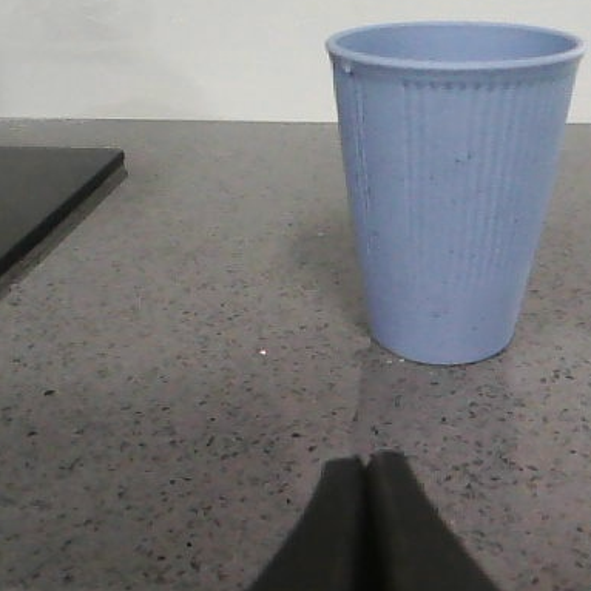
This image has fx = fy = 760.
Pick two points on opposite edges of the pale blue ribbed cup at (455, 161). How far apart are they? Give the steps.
Real size ≈ 12.4 cm
Edges: (455, 22), (455, 364)
Size in the image = 364 - 22 = 342 px
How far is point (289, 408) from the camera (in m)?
0.25
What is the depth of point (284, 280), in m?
0.33
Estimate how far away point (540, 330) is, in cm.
29.5
